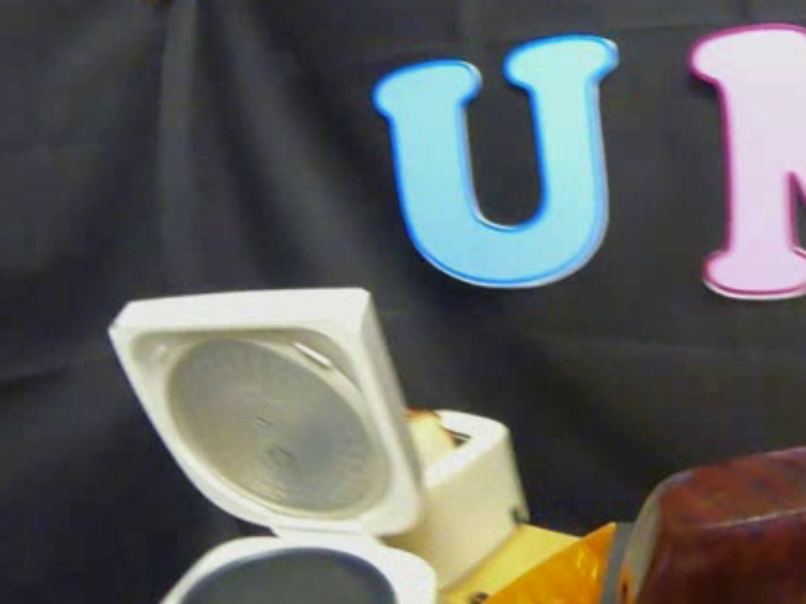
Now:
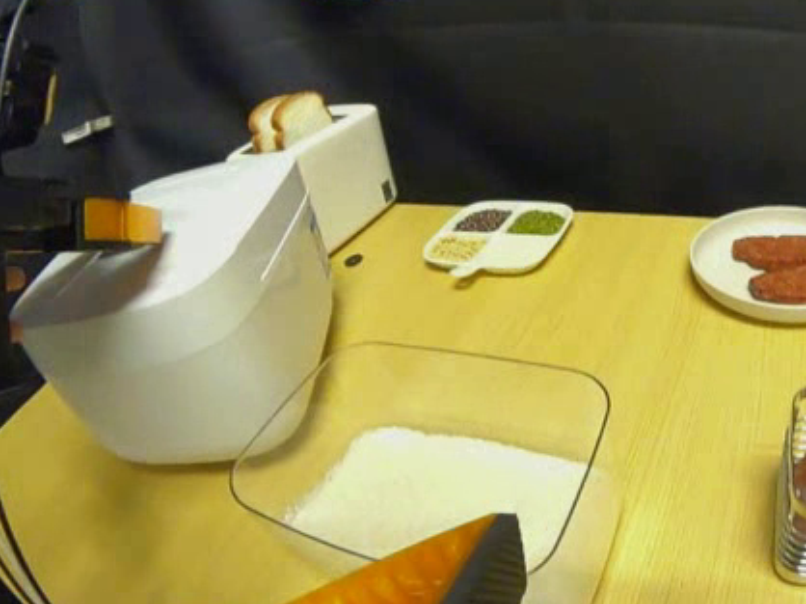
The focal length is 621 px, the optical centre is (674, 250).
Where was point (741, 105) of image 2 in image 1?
out of view
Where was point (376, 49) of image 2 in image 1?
[505, 345]
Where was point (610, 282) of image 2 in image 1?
out of view
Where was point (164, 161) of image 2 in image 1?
hidden
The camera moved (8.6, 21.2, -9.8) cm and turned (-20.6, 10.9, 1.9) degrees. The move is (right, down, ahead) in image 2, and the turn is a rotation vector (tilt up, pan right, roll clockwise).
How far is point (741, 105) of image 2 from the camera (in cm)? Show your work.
Match in image 1: out of view, so can't triangulate
Estimated depth ~ 78.0 cm
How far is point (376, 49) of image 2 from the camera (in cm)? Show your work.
Match in image 1: (505, 345)
Lens distortion: too large to triangulate
Estimated depth ~ 76.6 cm
